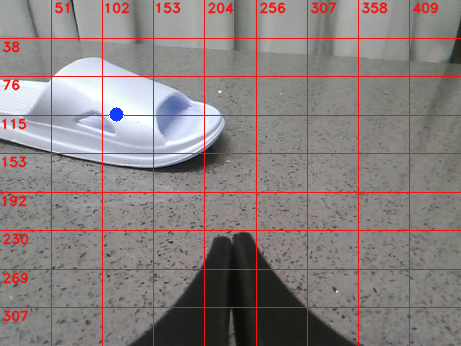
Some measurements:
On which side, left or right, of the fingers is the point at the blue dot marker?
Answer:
left
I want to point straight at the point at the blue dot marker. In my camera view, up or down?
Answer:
up
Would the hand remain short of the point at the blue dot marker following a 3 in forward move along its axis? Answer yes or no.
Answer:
yes
